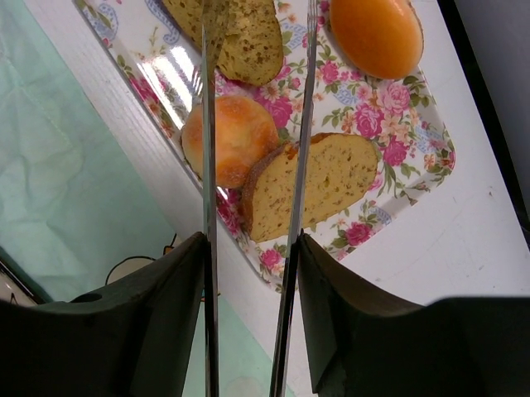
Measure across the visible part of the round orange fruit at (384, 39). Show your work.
True size ≈ 6.4 cm
Edge pixels: (335, 39), (422, 39)
Size in pixels = 422 − 335 = 87 px
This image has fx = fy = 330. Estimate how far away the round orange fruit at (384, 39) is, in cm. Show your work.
Distance = focal length × true size ÷ size in pixels = 330 × 6.4 ÷ 87 = 24.3 cm
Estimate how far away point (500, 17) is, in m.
0.278
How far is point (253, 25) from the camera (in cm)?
21.1
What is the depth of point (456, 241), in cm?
33.6
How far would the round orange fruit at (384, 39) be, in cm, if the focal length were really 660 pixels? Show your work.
Distance = focal length × true size ÷ size in pixels = 660 × 6.4 ÷ 87 = 48.6 cm
